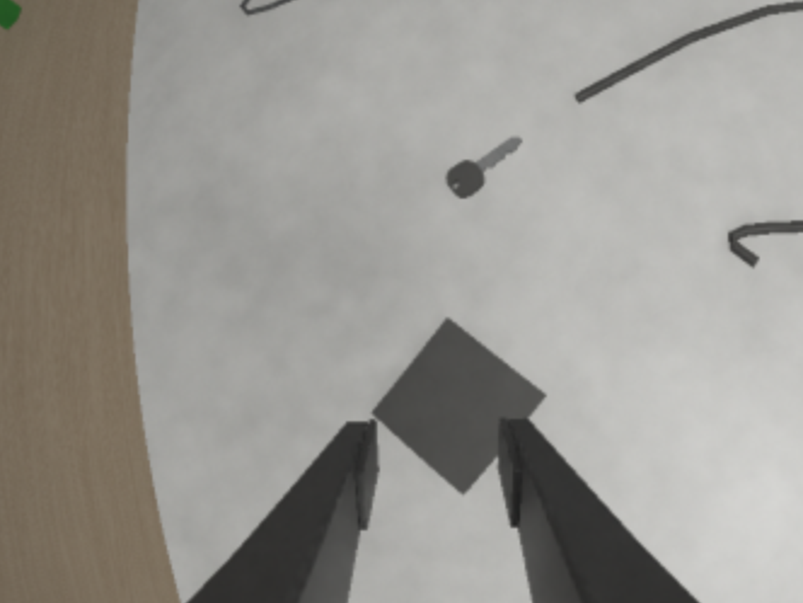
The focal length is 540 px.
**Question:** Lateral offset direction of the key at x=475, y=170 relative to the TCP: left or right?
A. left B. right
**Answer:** B. right

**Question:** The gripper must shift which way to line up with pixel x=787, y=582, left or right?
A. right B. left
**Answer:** A. right

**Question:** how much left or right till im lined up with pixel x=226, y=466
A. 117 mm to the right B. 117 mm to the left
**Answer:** B. 117 mm to the left

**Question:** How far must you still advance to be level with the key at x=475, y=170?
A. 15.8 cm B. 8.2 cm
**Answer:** A. 15.8 cm

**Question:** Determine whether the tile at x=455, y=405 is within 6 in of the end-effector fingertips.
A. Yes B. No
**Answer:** A. Yes

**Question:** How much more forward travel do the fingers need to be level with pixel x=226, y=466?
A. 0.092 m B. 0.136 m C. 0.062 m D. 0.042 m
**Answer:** B. 0.136 m

